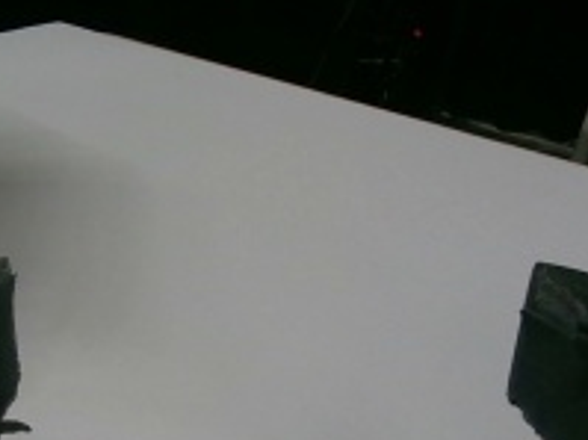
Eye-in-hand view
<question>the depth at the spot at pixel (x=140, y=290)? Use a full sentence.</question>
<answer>Looking through the camera, the spot at pixel (x=140, y=290) is about 288 millimetres away.</answer>
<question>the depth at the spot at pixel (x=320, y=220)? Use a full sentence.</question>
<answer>Looking through the camera, the spot at pixel (x=320, y=220) is about 367 millimetres away.</answer>
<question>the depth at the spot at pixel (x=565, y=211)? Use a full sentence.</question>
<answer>Looking through the camera, the spot at pixel (x=565, y=211) is about 407 millimetres away.</answer>
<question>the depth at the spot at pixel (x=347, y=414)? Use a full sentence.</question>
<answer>Looking through the camera, the spot at pixel (x=347, y=414) is about 236 millimetres away.</answer>
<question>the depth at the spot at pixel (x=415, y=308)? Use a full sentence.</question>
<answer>Looking through the camera, the spot at pixel (x=415, y=308) is about 300 millimetres away.</answer>
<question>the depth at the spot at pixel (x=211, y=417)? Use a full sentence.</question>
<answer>Looking through the camera, the spot at pixel (x=211, y=417) is about 226 millimetres away.</answer>
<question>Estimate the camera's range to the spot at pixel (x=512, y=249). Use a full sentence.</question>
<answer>The depth at the spot at pixel (x=512, y=249) is 359 millimetres.</answer>
